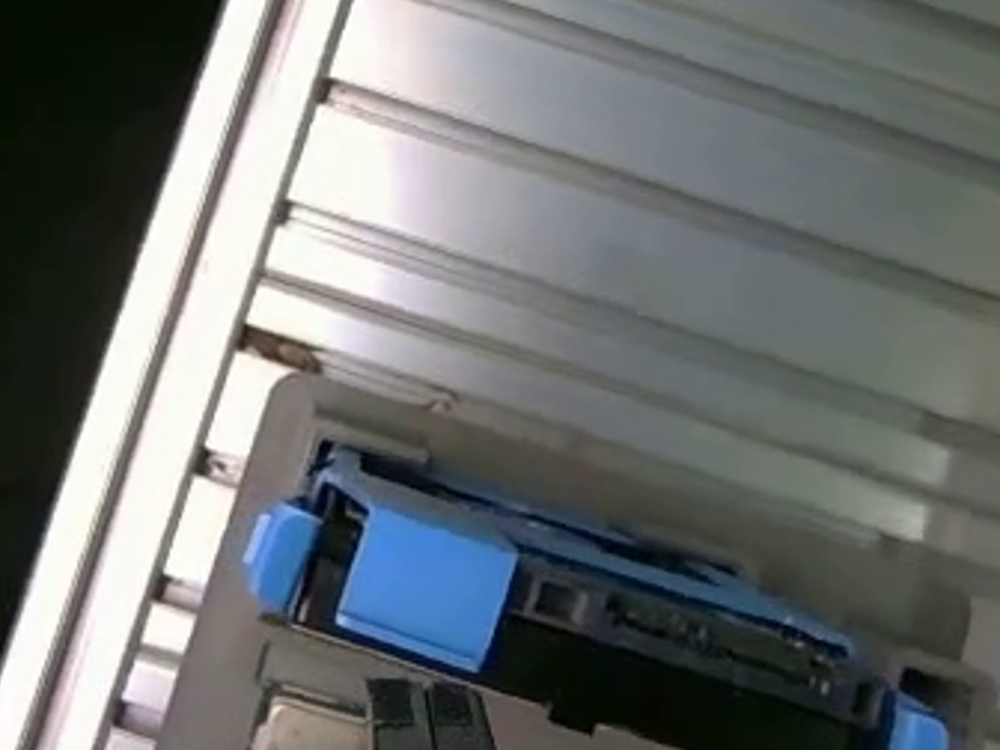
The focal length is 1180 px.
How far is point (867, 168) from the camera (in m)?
0.359
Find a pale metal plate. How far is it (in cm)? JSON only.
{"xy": [325, 424], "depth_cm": 34.6}
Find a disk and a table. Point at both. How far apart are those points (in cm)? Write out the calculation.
Disk: at (590, 635), depth ≈ 20.0 cm
Table: at (828, 1), depth ≈ 36.2 cm
Offset in the image plane ≈ 18.2 cm
Depth offset = 36.2 - 20.0 = 16.2 cm
Distance = √(offset in the image plane² + depth offset²) = √(18.2² + 16.2²) = 24.4 cm
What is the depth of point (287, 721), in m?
0.332
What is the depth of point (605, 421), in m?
0.357
